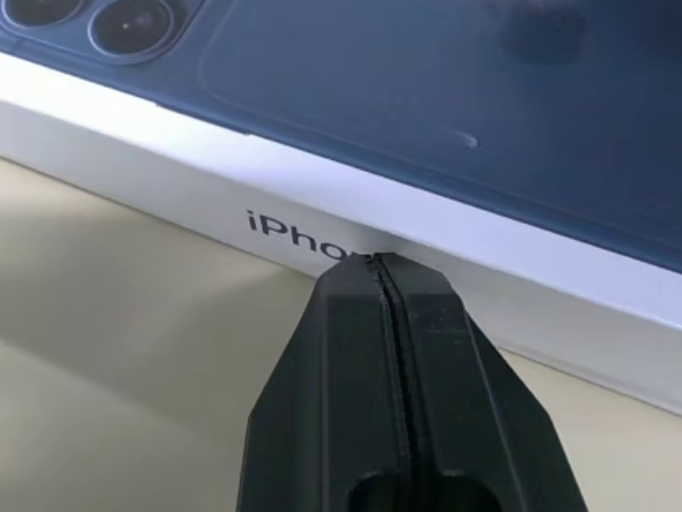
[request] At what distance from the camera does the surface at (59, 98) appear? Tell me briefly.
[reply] Seen from the camera, the surface at (59, 98) lies at a depth of 9.8 centimetres.
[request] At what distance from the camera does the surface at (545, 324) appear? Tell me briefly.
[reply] Seen from the camera, the surface at (545, 324) lies at a depth of 9.6 centimetres.
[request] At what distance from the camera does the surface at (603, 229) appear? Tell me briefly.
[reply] Seen from the camera, the surface at (603, 229) lies at a depth of 8.9 centimetres.
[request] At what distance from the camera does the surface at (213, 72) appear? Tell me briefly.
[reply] Seen from the camera, the surface at (213, 72) lies at a depth of 9.8 centimetres.
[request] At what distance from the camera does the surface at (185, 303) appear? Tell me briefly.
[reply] Seen from the camera, the surface at (185, 303) lies at a depth of 11.5 centimetres.
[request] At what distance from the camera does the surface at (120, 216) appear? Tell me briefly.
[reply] Seen from the camera, the surface at (120, 216) lies at a depth of 12.2 centimetres.
